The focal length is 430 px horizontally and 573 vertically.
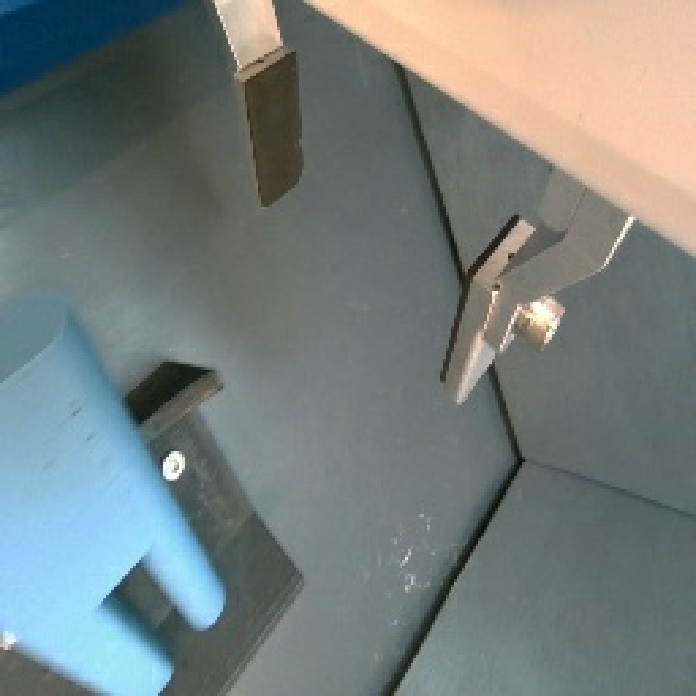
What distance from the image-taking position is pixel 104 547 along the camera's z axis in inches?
5.16

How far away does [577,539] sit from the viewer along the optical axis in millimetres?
346

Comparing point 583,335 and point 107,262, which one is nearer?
point 107,262

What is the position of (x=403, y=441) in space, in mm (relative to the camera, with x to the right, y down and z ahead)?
(46, 50, 305)

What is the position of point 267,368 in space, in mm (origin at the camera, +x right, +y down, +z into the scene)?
(-41, 9, 245)

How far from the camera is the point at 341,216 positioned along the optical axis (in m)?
0.273

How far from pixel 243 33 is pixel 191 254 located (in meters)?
0.108

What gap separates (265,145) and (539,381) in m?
0.286

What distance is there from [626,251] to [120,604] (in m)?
0.348

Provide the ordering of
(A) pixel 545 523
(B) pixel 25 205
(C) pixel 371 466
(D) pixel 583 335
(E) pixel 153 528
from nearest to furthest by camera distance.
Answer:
(E) pixel 153 528 → (B) pixel 25 205 → (C) pixel 371 466 → (D) pixel 583 335 → (A) pixel 545 523

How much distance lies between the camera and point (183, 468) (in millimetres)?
212

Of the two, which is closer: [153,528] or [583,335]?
[153,528]

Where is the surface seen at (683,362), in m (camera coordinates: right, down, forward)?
(0.263, 0.009, 0.322)

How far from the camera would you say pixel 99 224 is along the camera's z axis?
7.71 inches

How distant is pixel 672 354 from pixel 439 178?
0.207 m

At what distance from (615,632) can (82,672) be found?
0.352m

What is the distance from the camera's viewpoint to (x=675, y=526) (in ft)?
1.177

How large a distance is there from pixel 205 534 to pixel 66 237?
0.125 m

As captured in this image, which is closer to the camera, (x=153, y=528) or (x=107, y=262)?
(x=153, y=528)

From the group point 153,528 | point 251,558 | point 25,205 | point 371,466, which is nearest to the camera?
point 153,528

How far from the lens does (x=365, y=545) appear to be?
0.940 ft

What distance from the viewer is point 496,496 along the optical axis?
0.367 metres

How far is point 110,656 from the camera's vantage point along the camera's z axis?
0.507 feet
